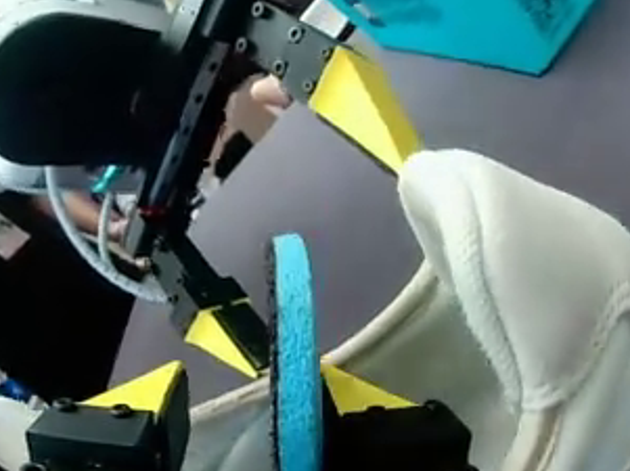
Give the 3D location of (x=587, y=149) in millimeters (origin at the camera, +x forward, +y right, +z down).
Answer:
(193, 141, -40)

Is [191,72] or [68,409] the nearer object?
[68,409]

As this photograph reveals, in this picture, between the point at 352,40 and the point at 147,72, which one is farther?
the point at 352,40

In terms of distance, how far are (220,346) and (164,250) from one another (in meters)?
0.052

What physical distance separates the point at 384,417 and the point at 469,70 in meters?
0.328

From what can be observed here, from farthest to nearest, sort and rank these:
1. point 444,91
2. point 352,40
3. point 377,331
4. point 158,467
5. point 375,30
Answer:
point 352,40 > point 375,30 > point 444,91 > point 377,331 > point 158,467

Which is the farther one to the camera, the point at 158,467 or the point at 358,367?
the point at 358,367

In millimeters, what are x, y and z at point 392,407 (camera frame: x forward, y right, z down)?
(88, 17, 36)

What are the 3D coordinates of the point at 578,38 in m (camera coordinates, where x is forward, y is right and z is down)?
(0.234, 0.181, -0.124)

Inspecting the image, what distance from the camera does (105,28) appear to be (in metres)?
0.140

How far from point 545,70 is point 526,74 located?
0.73 inches

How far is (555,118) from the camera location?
22.3cm

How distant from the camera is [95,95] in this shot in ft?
0.504

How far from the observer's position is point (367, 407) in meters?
0.089

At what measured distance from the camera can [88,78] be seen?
0.147 meters

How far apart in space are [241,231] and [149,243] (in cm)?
38.2

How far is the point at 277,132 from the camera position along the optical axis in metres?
0.750

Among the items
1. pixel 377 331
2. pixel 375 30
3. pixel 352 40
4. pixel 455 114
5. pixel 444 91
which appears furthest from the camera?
pixel 352 40

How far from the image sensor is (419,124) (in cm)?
35.6

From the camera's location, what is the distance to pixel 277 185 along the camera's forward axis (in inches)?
22.61

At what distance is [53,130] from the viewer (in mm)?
150

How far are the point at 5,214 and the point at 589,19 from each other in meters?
1.024

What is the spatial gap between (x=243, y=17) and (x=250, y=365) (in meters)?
0.126
